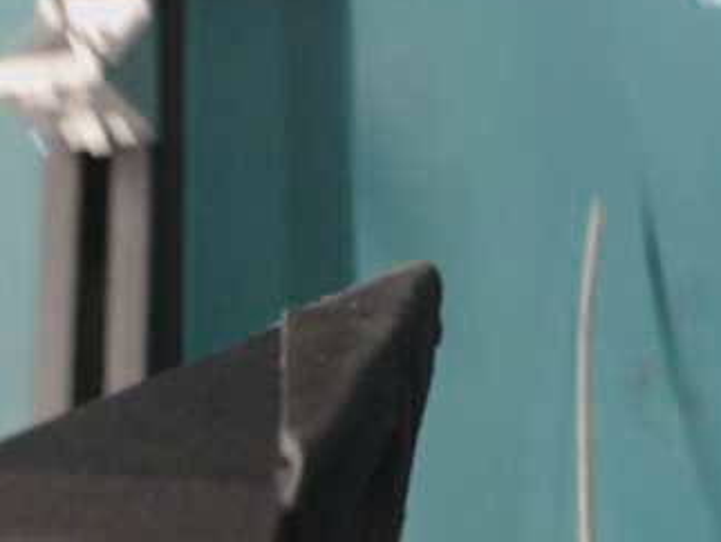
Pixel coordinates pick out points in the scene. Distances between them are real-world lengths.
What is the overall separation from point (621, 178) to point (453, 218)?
3.4 cm

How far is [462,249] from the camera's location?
28.1 cm

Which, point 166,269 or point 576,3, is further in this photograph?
point 576,3

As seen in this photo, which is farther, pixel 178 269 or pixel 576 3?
pixel 576 3

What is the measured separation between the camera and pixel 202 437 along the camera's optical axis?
0.094 metres

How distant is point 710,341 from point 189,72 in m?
0.120

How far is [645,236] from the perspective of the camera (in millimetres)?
274

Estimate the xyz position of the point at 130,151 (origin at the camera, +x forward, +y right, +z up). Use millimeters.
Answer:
(259, -40, 21)

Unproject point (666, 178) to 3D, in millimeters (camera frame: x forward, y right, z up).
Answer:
(277, 59, 18)

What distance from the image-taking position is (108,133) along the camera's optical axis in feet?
0.846

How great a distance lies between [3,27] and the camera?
31.5cm

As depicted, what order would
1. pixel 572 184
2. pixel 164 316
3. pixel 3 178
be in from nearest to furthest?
pixel 164 316
pixel 572 184
pixel 3 178

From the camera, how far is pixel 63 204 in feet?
0.849

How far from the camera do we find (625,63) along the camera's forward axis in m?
0.285

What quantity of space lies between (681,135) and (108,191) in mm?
109

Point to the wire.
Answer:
(585, 455)

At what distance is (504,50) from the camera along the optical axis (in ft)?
0.956

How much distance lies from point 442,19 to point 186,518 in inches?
8.86
